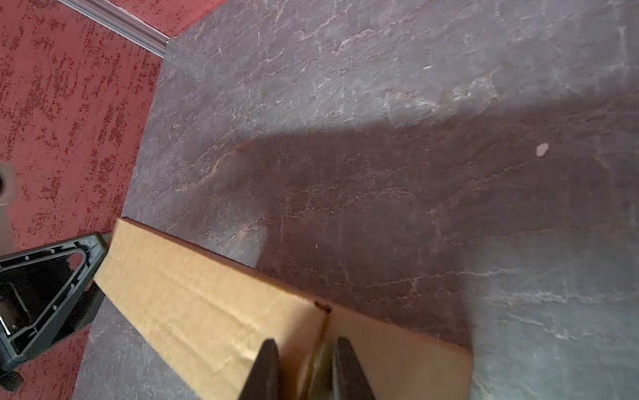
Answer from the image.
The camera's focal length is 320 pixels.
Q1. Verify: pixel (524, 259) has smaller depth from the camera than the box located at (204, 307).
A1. No

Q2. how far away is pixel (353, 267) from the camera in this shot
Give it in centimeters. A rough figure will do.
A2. Approx. 26 cm

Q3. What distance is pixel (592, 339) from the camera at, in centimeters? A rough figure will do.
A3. Approx. 17 cm

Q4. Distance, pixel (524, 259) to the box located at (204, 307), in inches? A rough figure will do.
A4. Approx. 7 in

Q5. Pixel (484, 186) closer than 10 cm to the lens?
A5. No

